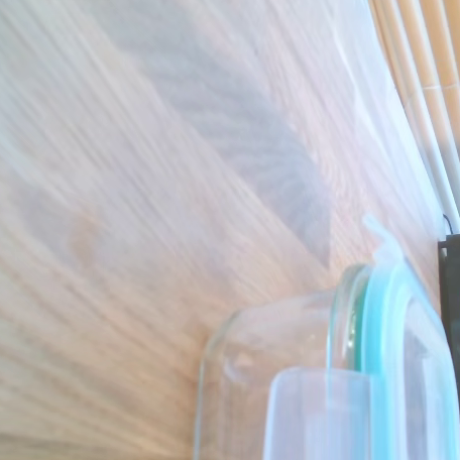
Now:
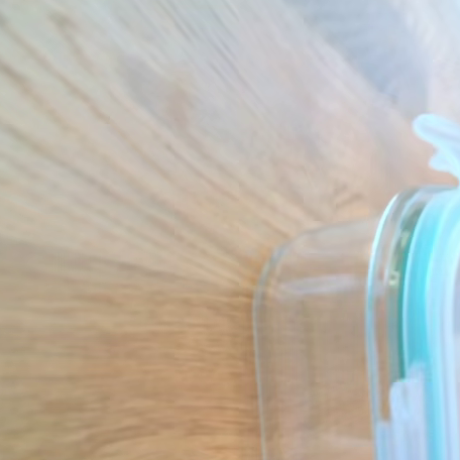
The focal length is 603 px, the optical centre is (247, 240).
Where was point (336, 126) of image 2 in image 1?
[248, 260]
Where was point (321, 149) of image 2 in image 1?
[234, 285]
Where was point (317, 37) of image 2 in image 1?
[230, 171]
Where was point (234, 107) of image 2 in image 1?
[146, 241]
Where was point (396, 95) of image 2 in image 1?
[303, 229]
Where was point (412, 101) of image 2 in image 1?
[317, 235]
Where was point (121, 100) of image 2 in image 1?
[16, 234]
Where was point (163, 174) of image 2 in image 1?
[62, 319]
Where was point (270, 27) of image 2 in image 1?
[185, 160]
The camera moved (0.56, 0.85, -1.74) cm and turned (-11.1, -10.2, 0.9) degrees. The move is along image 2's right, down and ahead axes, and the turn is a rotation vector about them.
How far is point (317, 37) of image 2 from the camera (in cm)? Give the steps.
In image 1: (230, 171)
Lens distortion: small
Without the rotation = (230, 171) rotated by (11.1, 10.2, -0.9) degrees = (338, 46)
Parallax in x = 338 - 317 = 21 px
Pixels from centre = 338 - 247 = 91 px
Depth = (focal length * move right - pixels from centre * move ahead) / parallax = (603 * 0.56 - 91 * (-1.74)) / 21 = (337.68 - (-158.34)) / 21 = 496.02 / 21 = 23.6 cm
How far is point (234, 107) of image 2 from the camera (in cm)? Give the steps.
In image 1: (146, 241)
Lens distortion: small
Without the rotation = (146, 241) rotated by (11.1, 10.2, -0.9) degrees = (253, 124)
Parallax in x = 253 - 234 = 19 px
Pixels from centre = 253 - 247 = 6 px
Depth = (focal length * move right - pixels from centre * move ahead) / parallax = (603 * 0.56 - 6 * (-1.74)) / 19 = (337.68 - (-10.44)) / 19 = 348.12 / 19 = 18.3 cm
